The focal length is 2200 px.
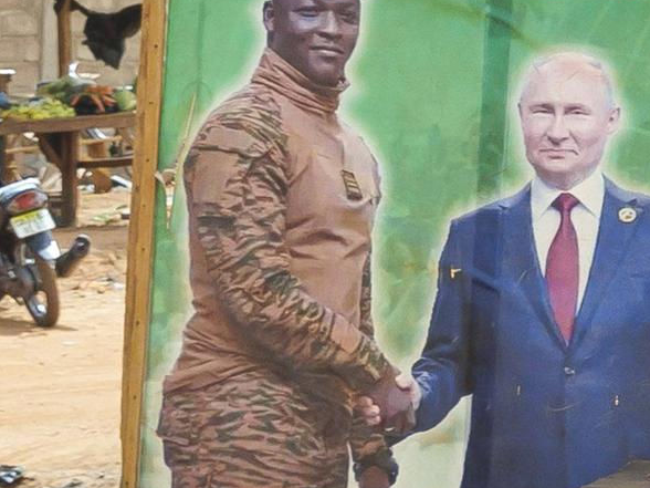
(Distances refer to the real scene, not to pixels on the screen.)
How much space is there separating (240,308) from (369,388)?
1.44ft

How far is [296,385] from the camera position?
6.27 metres

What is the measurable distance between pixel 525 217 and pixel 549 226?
73mm

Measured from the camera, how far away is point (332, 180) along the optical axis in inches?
246

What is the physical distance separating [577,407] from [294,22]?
1.35m

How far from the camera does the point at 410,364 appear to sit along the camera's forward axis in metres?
6.22

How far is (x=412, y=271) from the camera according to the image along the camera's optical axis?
620 cm

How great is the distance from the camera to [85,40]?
22.4 m

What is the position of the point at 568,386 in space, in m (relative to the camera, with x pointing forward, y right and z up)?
(6.19, 0.69, -0.40)

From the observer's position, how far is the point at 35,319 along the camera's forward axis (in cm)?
1462

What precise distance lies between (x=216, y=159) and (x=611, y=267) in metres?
1.16

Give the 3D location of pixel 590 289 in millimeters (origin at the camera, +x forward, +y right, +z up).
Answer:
(6150, 746, -127)

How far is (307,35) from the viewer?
20.4 ft

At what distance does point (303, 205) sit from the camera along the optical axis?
6.24m

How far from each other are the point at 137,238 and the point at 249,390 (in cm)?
54

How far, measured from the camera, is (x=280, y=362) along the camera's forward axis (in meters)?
6.27

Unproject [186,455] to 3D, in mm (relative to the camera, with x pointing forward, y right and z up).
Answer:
(6340, -402, -611)

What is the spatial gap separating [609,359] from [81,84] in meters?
14.2
